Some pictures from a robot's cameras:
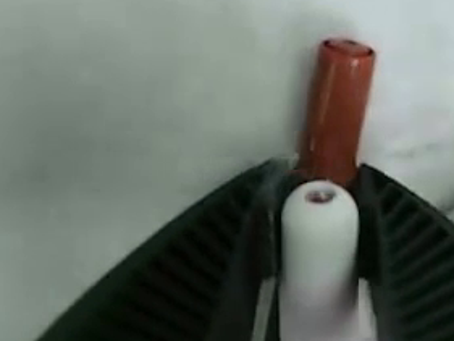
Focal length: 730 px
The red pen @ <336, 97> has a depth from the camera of 123 millimetres.
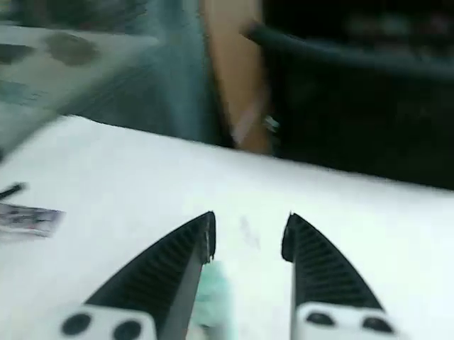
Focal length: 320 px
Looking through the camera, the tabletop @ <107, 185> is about 577 millimetres away.
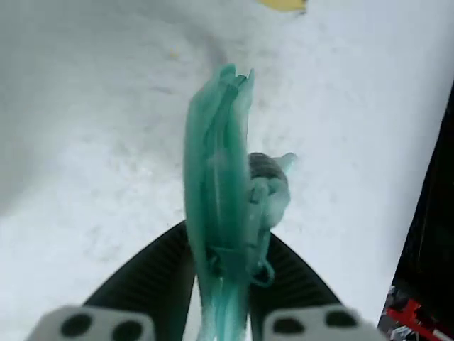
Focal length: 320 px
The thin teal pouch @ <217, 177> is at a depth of 114 millimetres.
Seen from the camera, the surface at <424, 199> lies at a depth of 396 millimetres.
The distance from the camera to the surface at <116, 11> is 216 millimetres.
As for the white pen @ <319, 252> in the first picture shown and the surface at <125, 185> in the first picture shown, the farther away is the surface at <125, 185> in the first picture shown.
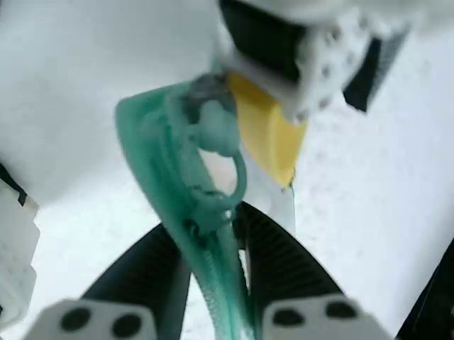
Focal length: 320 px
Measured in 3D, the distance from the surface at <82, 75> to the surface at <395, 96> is 305 millimetres.
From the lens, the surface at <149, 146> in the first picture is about 143 millimetres away.
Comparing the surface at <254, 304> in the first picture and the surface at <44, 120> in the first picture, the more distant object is the surface at <44, 120> in the first picture.
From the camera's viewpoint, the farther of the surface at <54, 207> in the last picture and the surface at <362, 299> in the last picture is the surface at <362, 299> in the last picture.
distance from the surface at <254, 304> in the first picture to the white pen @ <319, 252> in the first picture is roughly 13 millimetres
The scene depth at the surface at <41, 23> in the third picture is 206 millimetres.
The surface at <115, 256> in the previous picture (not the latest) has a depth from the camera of 274 millimetres.
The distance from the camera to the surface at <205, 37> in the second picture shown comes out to 1090 millimetres.
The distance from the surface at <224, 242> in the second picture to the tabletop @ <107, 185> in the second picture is 257 millimetres.
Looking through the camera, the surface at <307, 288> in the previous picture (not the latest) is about 92 millimetres away.
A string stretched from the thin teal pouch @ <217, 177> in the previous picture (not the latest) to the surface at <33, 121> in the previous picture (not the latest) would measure 174 millimetres.
